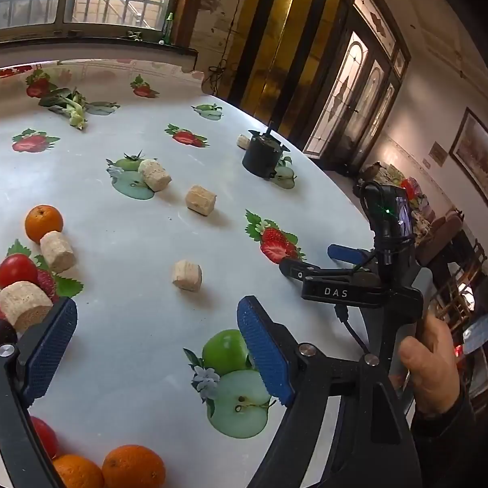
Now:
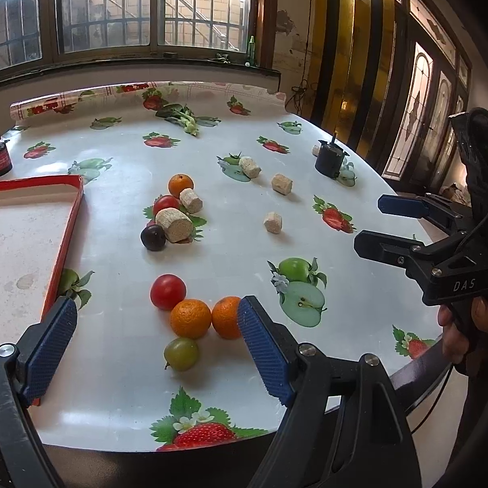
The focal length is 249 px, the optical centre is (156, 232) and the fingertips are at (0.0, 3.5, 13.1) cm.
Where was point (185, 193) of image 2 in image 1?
[47, 241]
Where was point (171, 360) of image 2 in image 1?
out of view
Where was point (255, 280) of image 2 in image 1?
[166, 389]
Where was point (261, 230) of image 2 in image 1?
[169, 291]
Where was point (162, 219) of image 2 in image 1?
[5, 308]
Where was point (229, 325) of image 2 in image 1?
out of view
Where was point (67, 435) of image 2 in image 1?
out of view
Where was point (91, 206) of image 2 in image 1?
out of view
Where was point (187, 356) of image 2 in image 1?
out of view
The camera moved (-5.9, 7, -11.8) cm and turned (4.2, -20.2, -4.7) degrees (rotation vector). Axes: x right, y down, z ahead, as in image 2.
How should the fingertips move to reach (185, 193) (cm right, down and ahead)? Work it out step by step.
Match in image 1: (47, 241)
Lens distortion: small
Corrected for the turn = (47, 241) rotated by (-4.2, 20.2, 4.7) degrees = (140, 253)
Disparity in y = 253 - 193 = 60 px
Pixels from centre = 253 - 232 = 21 px
Depth = (focal length * move down - pixels from centre * move ahead) / disparity = (249 * 7 - 21 * (-11.8)) / 60 = (1743 - (-247.8)) / 60 = 1990.8 / 60 = 33.2 cm
Right of the camera: about 4.0 cm
Down from the camera: about -5.4 cm
From the fingertips = (right, down, depth) - fingertips = (4.0, -5.4, 33.2) - (0.0, 3.5, 13.1) = (4.0, -8.9, 20.1) cm
Between the fingers? no
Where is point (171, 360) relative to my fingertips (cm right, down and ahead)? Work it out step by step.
Match in image 1: out of view, so can't triangulate
Estimated depth: about 17.3 cm
Right of the camera: about 1.2 cm
Down from the camera: about 9.9 cm
From the fingertips = (right, down, depth) - fingertips = (1.2, 9.9, 17.3) - (0.0, 3.5, 13.1) = (1.2, 6.4, 4.2) cm
Between the fingers? no
